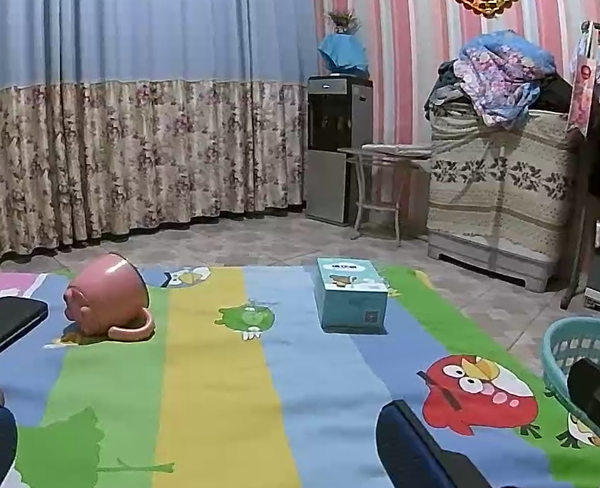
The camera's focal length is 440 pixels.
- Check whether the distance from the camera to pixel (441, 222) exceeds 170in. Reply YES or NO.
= NO
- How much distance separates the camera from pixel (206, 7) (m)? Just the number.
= 2.554
